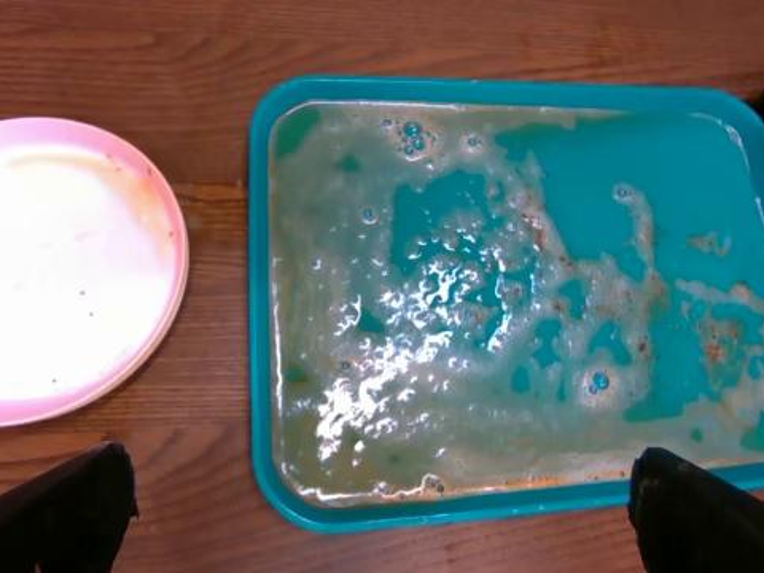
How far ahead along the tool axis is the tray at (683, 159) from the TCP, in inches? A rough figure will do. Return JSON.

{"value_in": 14}

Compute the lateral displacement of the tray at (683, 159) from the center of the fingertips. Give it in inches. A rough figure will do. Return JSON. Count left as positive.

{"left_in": -10}

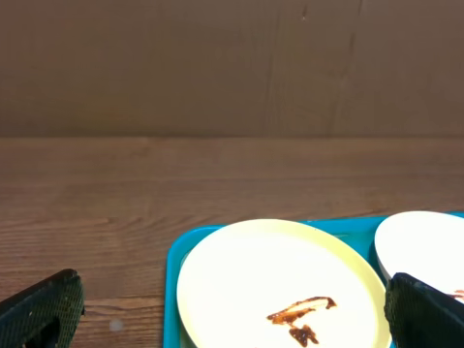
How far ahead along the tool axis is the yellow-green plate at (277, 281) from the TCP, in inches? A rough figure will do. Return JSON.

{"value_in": 6}

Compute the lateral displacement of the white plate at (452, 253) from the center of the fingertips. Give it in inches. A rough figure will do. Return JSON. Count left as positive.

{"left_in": -10}

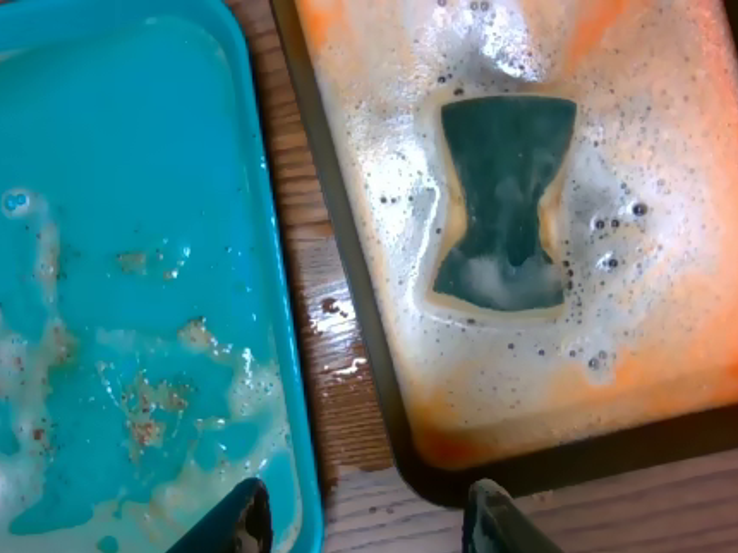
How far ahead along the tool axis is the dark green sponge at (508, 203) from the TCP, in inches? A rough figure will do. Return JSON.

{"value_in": 6}

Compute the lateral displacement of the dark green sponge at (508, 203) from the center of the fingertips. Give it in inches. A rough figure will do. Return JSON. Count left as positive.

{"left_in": -2}

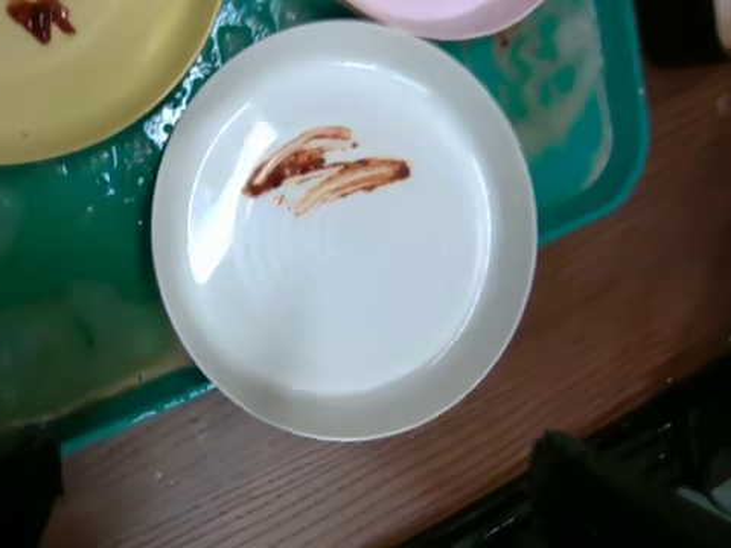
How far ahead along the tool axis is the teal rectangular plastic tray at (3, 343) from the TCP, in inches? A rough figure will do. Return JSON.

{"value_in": 4}

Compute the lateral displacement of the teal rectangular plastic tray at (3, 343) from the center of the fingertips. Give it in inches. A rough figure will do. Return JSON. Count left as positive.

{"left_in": 5}

